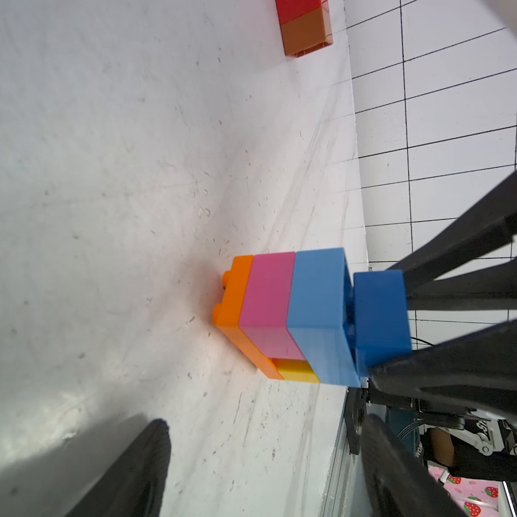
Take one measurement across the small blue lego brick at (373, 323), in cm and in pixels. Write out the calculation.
Real size ≈ 1.9 cm
Endpoints: (355, 325), (408, 321)
Size in the image = sqrt((408 - 355)^2 + (325 - 321)^2) = 53 px
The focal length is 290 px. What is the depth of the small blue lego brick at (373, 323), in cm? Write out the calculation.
Depth = focal length * real size / size in the image = 290 * 1.9 / 53 = 10.4 cm
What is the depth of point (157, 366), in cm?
9.6
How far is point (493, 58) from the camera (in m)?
0.49
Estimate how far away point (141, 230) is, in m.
0.09
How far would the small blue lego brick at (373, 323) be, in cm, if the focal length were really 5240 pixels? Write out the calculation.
Depth = focal length * real size / size in the image = 5240 * 1.9 / 53 = 187.8 cm
